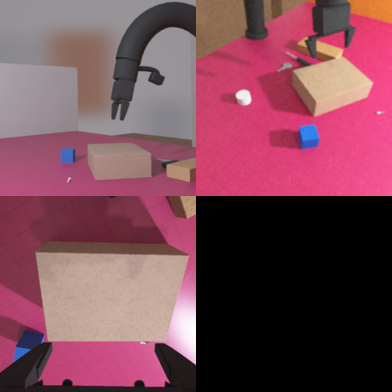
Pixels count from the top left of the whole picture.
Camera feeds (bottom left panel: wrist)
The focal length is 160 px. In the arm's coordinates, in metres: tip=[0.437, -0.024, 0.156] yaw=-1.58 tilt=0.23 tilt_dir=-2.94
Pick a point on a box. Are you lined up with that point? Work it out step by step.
Box: pixel (109, 290)
Where the gripper would land: (100, 299)
Offset right in the image ≈ 0.011 m
Offset up in the image ≈ 0.011 m
Image right, in the arm's axes = (cos(yaw), sin(yaw)) = (cos(-1.58), sin(-1.58)) = (-0.009, -1.000)
Image up, in the arm's axes = (-sin(yaw), cos(yaw)) = (1.000, -0.009)
Move = offset right × image right + offset up × image up = 0.011 × (-0.009, -1.000) + 0.011 × (1.000, -0.009) = (0.011, -0.011) m
Goal = tip + move = (0.437, -0.024) + (0.011, -0.011) = (0.448, -0.035) m
Distance to move = √(0.011² + (-0.011)²) = 0.016 m
Lined up (within 0.02 m)? 0.016 < 0.02, so yes
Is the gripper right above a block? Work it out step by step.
Block: pixel (27, 343)
Where the gripper would land: (100, 299)
Offset right in the image ≈ -0.118 m
Offset up in the image ≈ -0.099 m
Image right, in the arm's axes = (cos(yaw), sin(yaw)) = (cos(-1.58), sin(-1.58)) = (-0.009, -1.000)
Image up, in the arm's axes = (-sin(yaw), cos(yaw)) = (1.000, -0.009)
Move = offset right × image right + offset up × image up = -0.118 × (-0.009, -1.000) + (-0.099) × (1.000, -0.009) = (-0.098, 0.119) m
Goal = tip + move = (0.437, -0.024) + (-0.098, 0.119) = (0.339, 0.095) m
Distance to move = √((-0.098)² + 0.119²) = 0.154 m
Lined up (within 0.02 m)? 0.154 ≥ 0.02, so no
